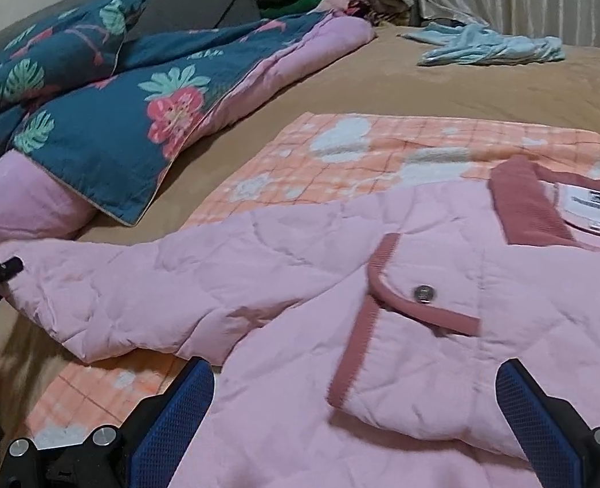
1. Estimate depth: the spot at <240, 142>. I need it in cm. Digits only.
62.7
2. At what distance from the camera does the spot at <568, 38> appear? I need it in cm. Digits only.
155.0
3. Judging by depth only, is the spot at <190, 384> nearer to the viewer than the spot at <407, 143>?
yes
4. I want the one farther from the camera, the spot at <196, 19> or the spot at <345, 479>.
spot at <196, 19>
